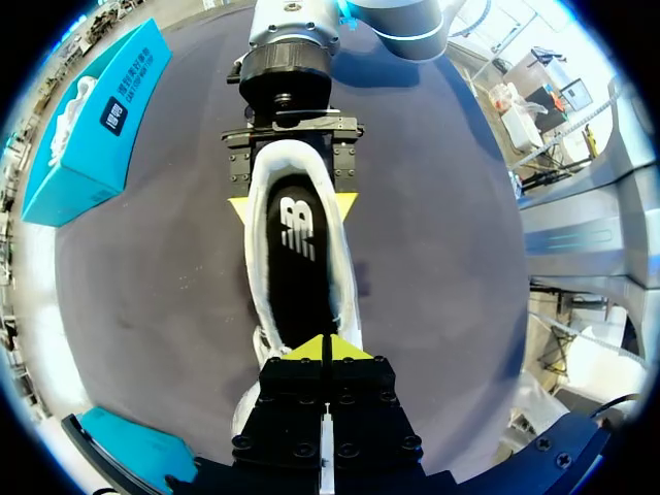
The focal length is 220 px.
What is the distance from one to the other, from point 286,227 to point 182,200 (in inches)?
6.08

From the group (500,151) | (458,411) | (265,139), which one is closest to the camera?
(265,139)

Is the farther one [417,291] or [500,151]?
[500,151]

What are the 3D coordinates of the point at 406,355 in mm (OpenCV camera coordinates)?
(98, 128, 240)

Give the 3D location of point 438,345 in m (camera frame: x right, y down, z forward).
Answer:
(0.147, 0.124, 0.245)

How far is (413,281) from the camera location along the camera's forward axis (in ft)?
0.807

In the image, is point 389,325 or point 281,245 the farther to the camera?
point 389,325

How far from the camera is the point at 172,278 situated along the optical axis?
0.716ft

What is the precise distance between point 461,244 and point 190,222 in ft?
1.147

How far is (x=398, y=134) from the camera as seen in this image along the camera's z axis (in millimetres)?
258

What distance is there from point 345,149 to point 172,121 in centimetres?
28.3

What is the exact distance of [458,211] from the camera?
0.259 meters

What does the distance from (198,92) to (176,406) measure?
0.490 m

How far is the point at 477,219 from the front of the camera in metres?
0.263

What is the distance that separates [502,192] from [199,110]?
0.504 metres

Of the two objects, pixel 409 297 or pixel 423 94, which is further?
pixel 423 94

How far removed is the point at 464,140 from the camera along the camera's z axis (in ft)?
0.892

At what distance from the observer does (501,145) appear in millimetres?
285

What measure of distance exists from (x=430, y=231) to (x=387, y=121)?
164 millimetres

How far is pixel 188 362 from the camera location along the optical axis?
0.213 meters

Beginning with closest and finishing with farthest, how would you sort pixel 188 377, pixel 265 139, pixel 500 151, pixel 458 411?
pixel 265 139 < pixel 188 377 < pixel 458 411 < pixel 500 151

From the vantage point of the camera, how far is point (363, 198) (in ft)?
0.808

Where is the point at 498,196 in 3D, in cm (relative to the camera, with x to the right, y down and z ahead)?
(28.3, -9.4, 27.2)
